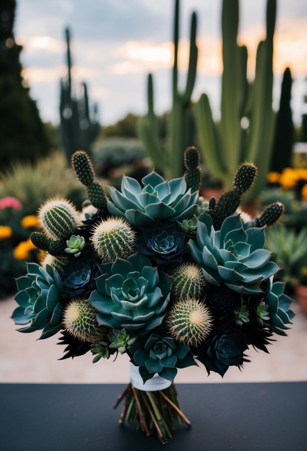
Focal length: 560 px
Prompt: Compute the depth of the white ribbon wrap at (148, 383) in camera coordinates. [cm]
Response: About 79.0 cm

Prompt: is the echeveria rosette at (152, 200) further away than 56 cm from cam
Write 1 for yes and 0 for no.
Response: 1

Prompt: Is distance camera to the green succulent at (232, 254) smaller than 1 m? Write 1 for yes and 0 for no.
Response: 1

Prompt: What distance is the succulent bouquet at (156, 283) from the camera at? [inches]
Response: About 26.3 in

